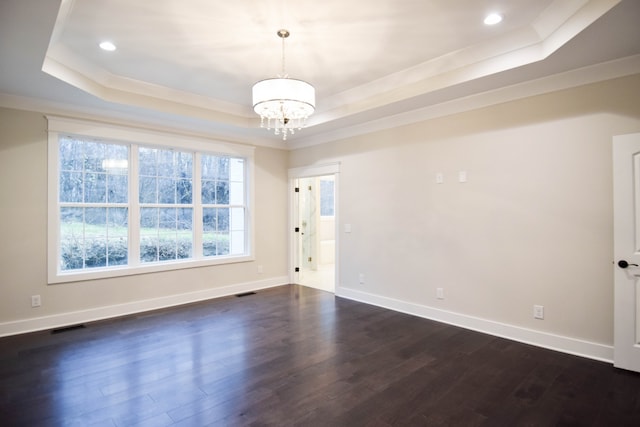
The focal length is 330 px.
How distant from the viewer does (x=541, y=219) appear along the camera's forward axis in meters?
3.34

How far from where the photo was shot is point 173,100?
4.39m

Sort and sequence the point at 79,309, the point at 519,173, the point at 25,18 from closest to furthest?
the point at 25,18
the point at 519,173
the point at 79,309

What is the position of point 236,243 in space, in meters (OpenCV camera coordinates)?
(-1.49, 0.53, 5.85)

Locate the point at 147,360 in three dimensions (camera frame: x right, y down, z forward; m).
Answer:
(-1.61, 1.37, 3.06)

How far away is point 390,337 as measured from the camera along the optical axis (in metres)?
3.61

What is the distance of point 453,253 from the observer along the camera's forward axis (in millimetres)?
4016

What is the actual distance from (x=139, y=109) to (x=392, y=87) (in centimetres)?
322

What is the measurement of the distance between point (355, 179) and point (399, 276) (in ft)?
5.33

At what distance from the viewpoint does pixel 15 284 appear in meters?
3.76

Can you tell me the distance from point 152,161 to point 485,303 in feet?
16.0

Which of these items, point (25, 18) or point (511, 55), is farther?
point (511, 55)

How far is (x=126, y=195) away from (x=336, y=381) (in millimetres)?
3806

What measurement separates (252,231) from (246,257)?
472mm

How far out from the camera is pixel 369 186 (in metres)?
4.96

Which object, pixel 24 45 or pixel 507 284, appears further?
pixel 507 284

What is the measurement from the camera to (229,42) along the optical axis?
305cm

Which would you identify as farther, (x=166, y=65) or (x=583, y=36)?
(x=166, y=65)

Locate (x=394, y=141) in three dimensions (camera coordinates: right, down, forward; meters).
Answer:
(1.05, -1.02, 4.64)

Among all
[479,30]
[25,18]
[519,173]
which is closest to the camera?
[25,18]

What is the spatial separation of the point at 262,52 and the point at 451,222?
114 inches

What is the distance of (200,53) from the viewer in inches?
128

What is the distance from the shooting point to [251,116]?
5145mm
